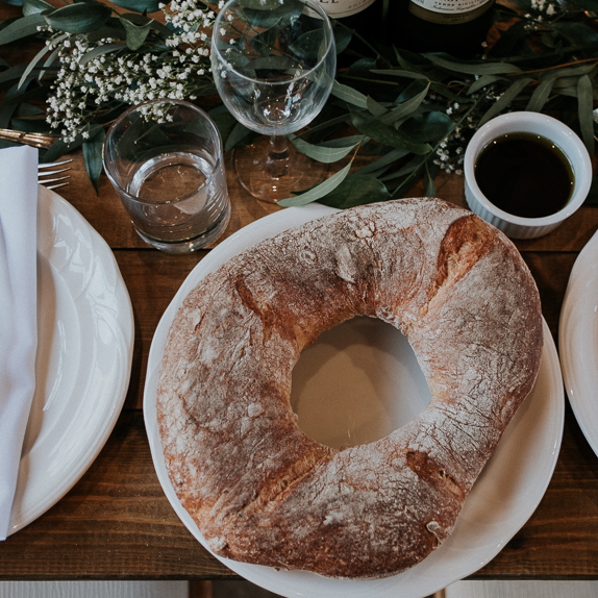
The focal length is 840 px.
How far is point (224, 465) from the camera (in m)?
0.480
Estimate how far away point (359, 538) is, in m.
0.468
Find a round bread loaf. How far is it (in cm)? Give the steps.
Position in the image: (260, 355)
Edges: (200, 528), (504, 235)
Apparent size = √((504 - 200)² + (528 - 235)²) = 422 px
Actual size ≈ 25.1 cm
Distance = focal length · actual size / apparent size = 840 · 25.1 / 422 = 50.0 cm
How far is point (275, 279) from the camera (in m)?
0.524
